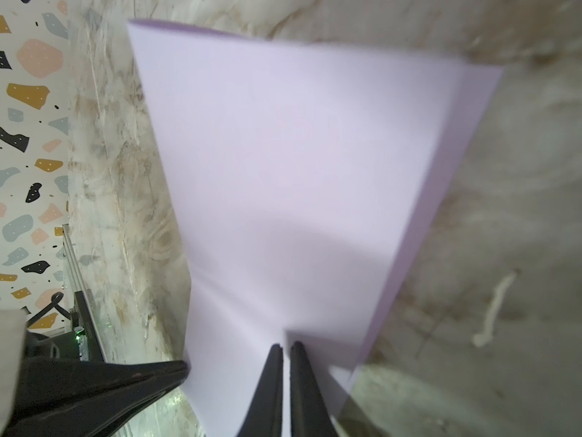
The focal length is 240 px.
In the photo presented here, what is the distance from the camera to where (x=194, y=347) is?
0.511 ft

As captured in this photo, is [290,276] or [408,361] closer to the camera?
[408,361]

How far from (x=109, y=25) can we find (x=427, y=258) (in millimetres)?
337

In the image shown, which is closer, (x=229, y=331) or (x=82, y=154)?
(x=229, y=331)

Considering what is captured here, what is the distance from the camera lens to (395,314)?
0.07 m

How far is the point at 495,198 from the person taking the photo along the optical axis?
0.06 m

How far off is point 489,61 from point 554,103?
0.01 metres

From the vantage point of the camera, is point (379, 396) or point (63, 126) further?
point (63, 126)

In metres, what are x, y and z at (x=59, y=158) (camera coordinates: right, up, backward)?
(-0.478, 0.115, -0.499)

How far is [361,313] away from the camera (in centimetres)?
7.8

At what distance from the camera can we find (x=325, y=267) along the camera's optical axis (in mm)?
84

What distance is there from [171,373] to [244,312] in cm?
8.0

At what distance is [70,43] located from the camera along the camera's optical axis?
0.38 meters

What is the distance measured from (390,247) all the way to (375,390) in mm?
43

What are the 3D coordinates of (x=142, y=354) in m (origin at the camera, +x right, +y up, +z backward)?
(-0.137, -0.117, -0.226)

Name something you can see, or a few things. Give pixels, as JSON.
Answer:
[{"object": "sheet", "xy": [284, 170]}]

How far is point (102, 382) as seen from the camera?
129mm

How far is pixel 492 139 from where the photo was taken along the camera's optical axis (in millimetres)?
55
